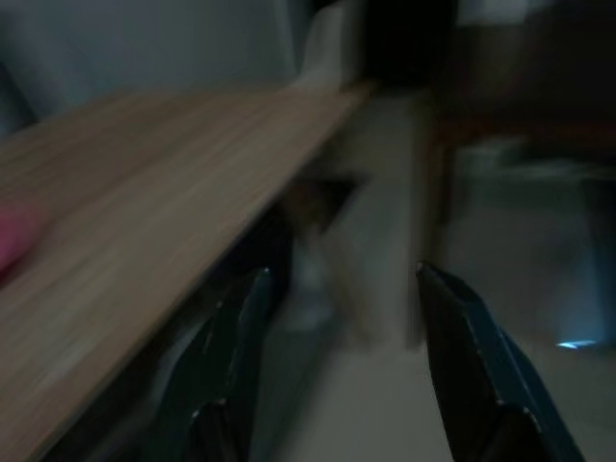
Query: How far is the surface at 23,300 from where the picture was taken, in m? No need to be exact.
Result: About 0.35 metres.
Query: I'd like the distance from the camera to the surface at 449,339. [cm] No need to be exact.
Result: About 8 centimetres.
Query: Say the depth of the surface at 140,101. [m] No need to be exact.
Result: About 0.83 metres.
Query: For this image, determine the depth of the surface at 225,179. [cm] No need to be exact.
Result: About 49 centimetres.
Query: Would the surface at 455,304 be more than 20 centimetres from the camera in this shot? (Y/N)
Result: N.
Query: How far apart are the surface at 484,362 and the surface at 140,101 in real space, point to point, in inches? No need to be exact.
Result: About 36 inches.
